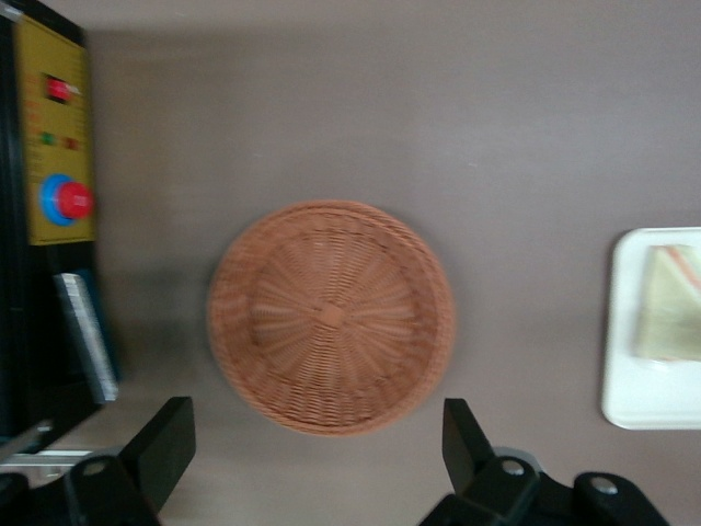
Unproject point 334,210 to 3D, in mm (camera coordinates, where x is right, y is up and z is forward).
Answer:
(-22, 66, 487)

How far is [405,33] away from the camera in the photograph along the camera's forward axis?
499 mm

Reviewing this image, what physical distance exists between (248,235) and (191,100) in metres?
0.188

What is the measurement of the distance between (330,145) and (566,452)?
1.699 ft

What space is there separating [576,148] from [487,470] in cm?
50.9

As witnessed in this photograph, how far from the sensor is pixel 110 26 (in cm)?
51.6

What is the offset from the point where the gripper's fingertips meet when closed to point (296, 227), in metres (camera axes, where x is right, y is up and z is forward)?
(-0.057, 0.103, 0.354)

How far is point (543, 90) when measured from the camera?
1.645 ft

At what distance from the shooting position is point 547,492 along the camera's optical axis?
0.331ft

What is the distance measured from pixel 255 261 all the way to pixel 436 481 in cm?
39.5

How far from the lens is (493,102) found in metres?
0.507

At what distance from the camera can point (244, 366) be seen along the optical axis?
21.23 inches

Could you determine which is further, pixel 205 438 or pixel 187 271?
pixel 205 438

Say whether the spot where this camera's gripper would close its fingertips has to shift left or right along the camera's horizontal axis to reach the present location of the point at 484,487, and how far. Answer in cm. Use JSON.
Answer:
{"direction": "right", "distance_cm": 4.2}

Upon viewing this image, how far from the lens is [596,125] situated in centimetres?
50.5

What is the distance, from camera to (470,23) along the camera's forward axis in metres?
0.494

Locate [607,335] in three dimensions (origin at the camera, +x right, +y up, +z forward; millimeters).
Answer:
(328, -87, 546)

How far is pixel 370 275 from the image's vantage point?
53.6cm

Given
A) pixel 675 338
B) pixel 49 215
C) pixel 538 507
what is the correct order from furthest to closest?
pixel 675 338 → pixel 49 215 → pixel 538 507

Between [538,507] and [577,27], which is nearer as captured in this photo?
[538,507]

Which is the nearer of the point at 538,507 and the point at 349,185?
the point at 538,507

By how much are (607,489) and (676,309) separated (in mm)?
563

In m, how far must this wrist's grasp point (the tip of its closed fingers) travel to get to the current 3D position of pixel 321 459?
0.487

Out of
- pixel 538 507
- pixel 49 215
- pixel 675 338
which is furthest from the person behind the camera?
pixel 675 338

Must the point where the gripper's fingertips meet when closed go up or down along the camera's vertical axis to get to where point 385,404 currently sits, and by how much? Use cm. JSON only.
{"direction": "down", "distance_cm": 11.8}

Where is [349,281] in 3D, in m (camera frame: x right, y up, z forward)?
(-0.004, -0.016, 0.538)

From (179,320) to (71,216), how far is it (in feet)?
0.591
